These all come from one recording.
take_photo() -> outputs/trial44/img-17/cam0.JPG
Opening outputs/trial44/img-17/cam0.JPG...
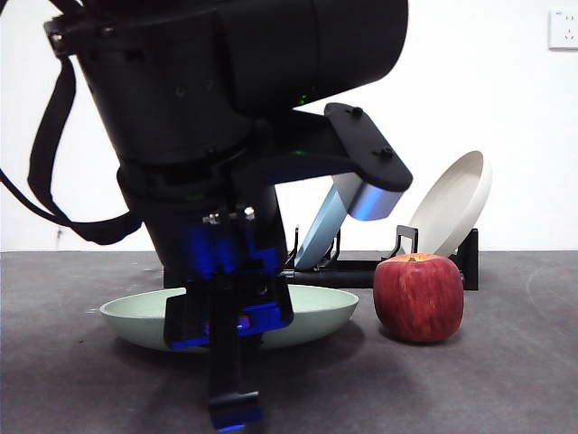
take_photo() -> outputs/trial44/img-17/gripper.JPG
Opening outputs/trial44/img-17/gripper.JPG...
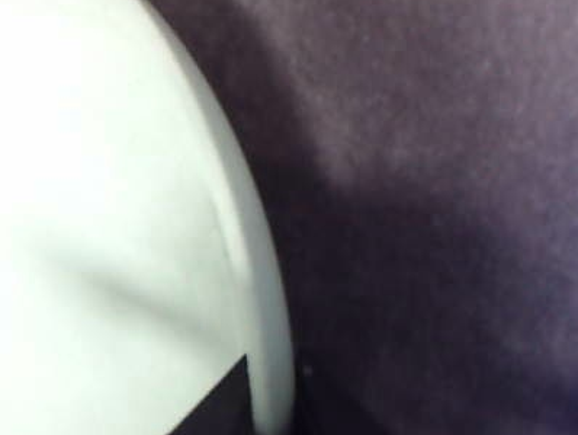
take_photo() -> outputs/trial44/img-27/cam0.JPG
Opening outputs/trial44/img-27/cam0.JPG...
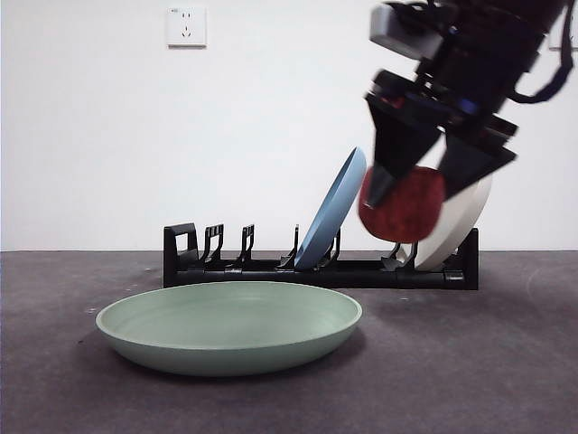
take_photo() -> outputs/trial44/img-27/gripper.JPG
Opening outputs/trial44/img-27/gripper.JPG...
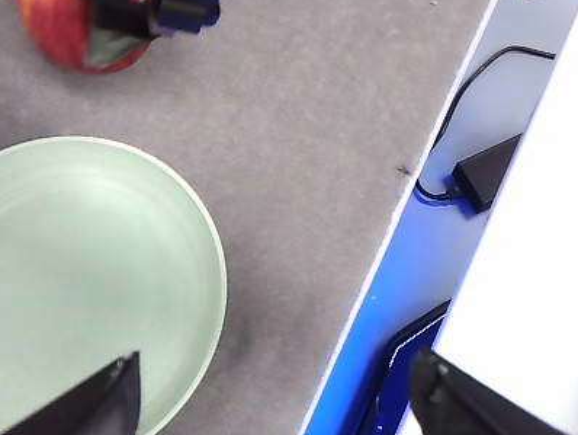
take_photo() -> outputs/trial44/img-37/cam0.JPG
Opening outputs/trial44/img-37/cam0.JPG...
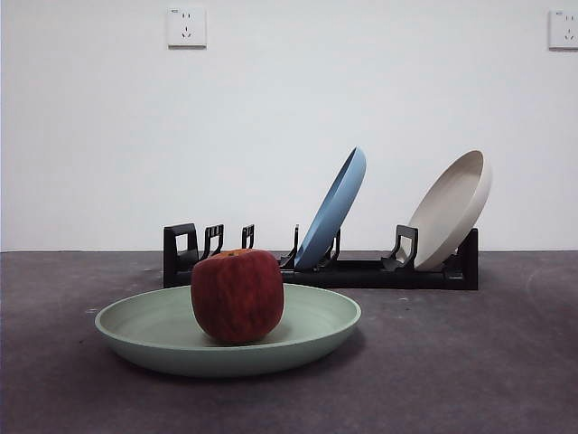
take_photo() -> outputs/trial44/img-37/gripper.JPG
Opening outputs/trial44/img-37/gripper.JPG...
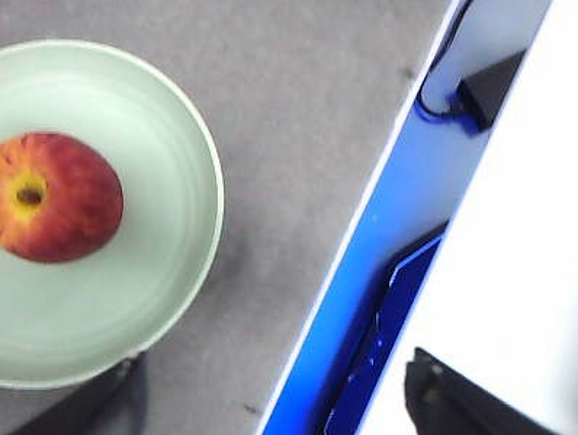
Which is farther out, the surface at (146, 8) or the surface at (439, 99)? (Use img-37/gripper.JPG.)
The surface at (439, 99)
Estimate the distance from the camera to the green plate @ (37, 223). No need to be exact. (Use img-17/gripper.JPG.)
182 mm
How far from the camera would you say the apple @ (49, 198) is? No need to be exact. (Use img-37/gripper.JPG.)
327 mm
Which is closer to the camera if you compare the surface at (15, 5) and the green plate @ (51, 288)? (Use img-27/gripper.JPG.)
The green plate @ (51, 288)
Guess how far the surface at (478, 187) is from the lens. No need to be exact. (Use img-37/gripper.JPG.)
378 mm
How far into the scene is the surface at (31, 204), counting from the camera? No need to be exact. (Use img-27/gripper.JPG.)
415 mm
